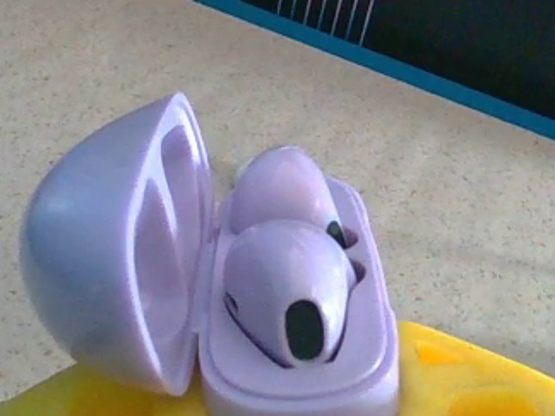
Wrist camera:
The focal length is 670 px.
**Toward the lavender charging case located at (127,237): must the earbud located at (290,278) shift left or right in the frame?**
left

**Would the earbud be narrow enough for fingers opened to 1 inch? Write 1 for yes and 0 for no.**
1

